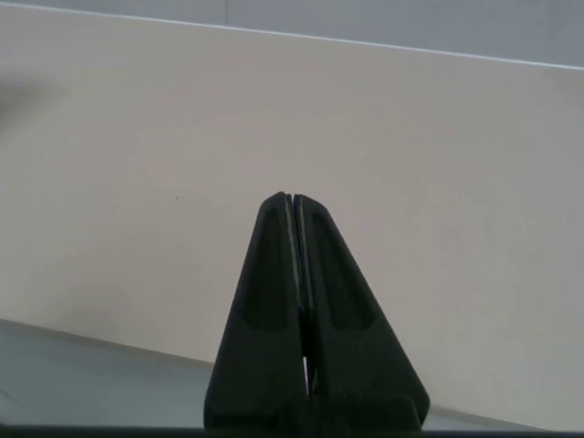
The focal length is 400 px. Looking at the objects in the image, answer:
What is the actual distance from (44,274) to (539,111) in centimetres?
60.8

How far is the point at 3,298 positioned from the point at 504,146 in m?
0.542

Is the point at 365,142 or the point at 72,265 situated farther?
the point at 365,142

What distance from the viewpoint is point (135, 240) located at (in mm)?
360

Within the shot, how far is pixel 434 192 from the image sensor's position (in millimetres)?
426

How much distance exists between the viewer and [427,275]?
0.358m

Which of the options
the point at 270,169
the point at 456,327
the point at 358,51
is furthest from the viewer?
the point at 358,51

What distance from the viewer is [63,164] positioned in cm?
41.7

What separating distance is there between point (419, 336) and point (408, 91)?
0.358m

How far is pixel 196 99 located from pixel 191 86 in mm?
31

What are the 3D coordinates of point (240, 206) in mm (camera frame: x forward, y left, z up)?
(393, 51, 13)

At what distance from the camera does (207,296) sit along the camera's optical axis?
0.330 m

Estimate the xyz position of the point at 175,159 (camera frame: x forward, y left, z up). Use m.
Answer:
(0.431, 0.128, 0.065)

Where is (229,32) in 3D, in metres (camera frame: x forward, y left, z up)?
(0.642, 0.102, 0.305)

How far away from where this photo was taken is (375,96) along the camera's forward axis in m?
0.540

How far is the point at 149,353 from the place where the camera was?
30.0cm

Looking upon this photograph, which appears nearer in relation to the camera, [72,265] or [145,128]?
[72,265]

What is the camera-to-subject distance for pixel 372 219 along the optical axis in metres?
0.396

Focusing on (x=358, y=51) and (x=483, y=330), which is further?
(x=358, y=51)

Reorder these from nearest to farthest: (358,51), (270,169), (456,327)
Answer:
1. (456,327)
2. (270,169)
3. (358,51)

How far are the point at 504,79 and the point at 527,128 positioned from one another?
0.388 ft

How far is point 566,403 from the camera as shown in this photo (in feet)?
0.974

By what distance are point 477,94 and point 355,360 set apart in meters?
0.578
